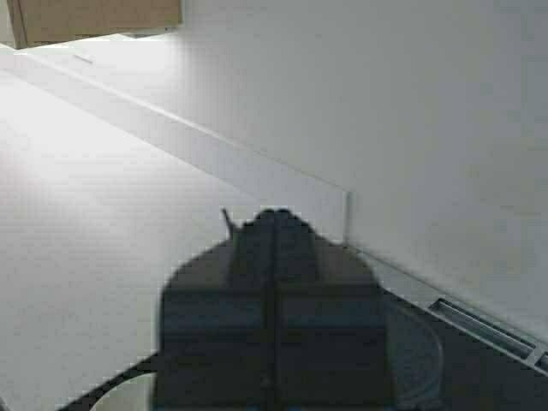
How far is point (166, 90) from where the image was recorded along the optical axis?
1.223 meters

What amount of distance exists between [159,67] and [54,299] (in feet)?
1.983

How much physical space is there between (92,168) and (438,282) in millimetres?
776

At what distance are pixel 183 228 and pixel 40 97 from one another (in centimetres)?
92.7

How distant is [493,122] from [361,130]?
219 millimetres

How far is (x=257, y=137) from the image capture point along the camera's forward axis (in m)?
1.058

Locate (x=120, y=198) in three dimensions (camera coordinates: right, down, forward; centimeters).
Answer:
(-34.9, 1.2, 108.2)

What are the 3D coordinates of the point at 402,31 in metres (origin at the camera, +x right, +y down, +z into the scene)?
(0.147, -0.227, 0.773)

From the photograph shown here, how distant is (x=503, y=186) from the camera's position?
0.745 meters

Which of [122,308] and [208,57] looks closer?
[122,308]

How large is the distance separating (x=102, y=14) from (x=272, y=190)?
1.511 feet

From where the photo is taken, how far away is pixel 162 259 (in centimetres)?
89.8

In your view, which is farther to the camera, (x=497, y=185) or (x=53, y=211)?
(x=53, y=211)

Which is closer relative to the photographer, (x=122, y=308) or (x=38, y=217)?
(x=122, y=308)

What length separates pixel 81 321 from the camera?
0.756 metres

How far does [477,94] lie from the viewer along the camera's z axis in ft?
2.388

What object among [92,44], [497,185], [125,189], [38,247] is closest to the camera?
[497,185]

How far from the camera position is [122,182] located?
1141 mm

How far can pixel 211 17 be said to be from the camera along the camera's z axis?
41.18 inches

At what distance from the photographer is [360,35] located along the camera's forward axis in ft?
2.698

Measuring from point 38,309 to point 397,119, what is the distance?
58.8 centimetres

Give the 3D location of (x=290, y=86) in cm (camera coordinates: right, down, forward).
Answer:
(-1.2, -18.3, 95.7)

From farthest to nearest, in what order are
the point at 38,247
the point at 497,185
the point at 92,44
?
the point at 92,44 → the point at 38,247 → the point at 497,185
